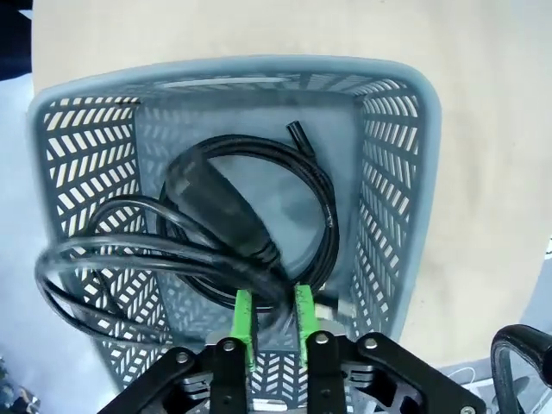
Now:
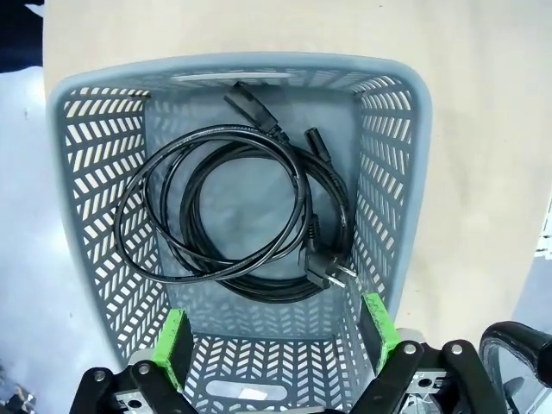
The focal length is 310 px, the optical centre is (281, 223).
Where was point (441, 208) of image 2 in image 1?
[447, 215]
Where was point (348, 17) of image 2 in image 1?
[347, 15]
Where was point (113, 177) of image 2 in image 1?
[101, 189]
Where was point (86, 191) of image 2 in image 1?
[71, 206]
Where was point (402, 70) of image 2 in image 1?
[406, 72]
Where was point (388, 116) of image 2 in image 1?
[392, 122]
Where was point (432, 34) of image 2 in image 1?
[437, 31]
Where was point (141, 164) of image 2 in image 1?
[131, 174]
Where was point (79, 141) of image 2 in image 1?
[62, 154]
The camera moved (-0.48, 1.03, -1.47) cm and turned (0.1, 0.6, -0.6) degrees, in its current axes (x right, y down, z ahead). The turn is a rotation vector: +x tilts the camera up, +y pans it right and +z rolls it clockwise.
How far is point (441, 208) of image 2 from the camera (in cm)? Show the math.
Same point in image 1: (447, 215)
Lens distortion: too large to triangulate
Depth by eye ≈ 29.3 cm
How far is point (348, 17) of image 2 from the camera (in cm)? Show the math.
Same point in image 1: (347, 15)
Lens distortion: too large to triangulate
Depth by eye ≈ 22.6 cm
